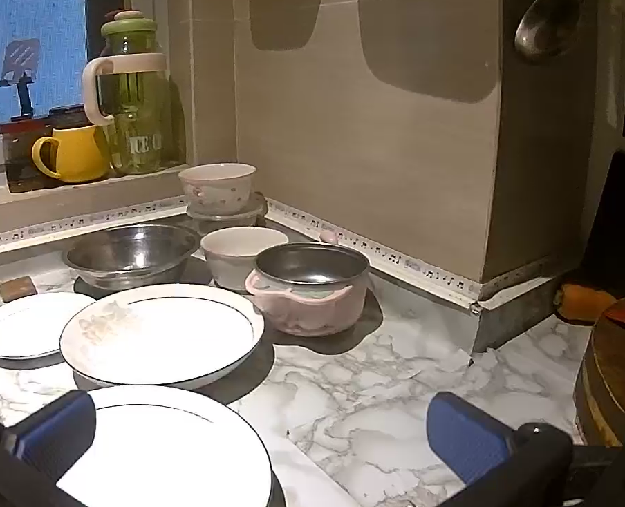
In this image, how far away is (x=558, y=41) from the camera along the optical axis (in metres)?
0.41

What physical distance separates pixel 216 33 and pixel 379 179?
1.239 feet

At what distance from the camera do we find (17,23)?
2.123 ft

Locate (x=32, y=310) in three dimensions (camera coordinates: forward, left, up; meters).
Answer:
(0.563, 0.342, -0.068)

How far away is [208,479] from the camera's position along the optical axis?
33.0 centimetres

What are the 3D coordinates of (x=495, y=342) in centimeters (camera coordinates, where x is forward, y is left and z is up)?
(52.4, -19.7, -9.4)

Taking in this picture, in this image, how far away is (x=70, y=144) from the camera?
672 millimetres

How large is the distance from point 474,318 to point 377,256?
15.4 cm

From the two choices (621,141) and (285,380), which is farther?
(621,141)

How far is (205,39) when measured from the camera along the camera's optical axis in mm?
740

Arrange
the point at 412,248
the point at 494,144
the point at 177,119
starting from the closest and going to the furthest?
the point at 494,144 → the point at 412,248 → the point at 177,119

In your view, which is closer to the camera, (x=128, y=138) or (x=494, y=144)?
(x=494, y=144)

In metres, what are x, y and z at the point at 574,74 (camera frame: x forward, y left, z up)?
(0.514, -0.305, 0.206)

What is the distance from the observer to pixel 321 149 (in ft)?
2.17

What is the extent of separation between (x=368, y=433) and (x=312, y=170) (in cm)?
38.9

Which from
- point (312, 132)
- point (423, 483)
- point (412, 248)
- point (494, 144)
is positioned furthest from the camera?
point (312, 132)

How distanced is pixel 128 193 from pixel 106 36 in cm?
24.7

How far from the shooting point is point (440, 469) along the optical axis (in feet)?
1.18

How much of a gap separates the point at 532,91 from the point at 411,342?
289 millimetres

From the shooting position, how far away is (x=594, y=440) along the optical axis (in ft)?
1.16

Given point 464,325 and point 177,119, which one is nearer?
point 464,325

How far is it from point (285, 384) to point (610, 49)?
21.75 inches

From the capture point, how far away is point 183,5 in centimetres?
72.4
